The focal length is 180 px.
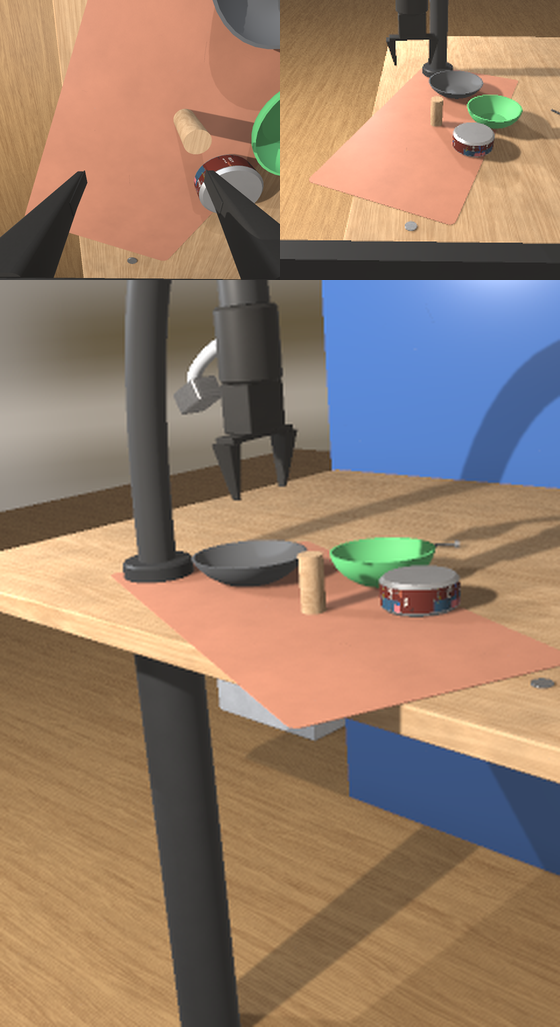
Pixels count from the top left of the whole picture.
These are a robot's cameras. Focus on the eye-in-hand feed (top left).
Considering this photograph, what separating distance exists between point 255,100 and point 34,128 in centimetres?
108.4

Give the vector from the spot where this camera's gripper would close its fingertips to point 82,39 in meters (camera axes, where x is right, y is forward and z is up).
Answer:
(-0.064, 0.090, 0.127)

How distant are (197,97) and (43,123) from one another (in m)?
0.991

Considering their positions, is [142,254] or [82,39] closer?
[82,39]

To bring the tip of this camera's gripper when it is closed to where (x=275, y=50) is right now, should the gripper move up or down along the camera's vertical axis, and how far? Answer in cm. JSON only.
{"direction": "up", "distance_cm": 11.7}

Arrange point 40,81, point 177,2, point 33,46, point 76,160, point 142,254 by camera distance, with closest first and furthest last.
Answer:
1. point 177,2
2. point 76,160
3. point 142,254
4. point 33,46
5. point 40,81

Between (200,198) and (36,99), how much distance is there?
3.198ft

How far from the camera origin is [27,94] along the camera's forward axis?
3.088ft

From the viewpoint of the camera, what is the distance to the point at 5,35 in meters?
0.821

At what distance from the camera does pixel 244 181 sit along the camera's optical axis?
0.776ft

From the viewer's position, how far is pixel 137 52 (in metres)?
0.201

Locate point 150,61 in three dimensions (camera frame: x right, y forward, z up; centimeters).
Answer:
(1.1, 20.5, 8.7)

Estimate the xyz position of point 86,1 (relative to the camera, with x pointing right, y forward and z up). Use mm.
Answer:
(-52, 181, 136)

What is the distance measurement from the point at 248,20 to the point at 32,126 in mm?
1097

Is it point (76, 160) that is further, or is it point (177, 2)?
point (76, 160)

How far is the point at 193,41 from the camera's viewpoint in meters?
0.196

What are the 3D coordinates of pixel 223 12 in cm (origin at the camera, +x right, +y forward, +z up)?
(7.3, 16.2, 11.1)

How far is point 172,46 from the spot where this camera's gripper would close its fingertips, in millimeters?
155

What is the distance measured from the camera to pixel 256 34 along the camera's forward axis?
17.4cm

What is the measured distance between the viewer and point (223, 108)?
0.751 feet

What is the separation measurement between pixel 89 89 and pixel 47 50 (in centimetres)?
80.7

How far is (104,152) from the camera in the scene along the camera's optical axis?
0.849 feet

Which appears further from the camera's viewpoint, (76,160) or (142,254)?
(142,254)

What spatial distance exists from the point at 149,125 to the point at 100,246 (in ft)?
0.883

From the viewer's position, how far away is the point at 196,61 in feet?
0.670

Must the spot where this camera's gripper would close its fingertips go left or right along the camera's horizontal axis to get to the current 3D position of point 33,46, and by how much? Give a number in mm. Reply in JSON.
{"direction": "left", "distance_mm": 488}

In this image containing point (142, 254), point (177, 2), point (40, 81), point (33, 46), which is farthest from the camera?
point (40, 81)
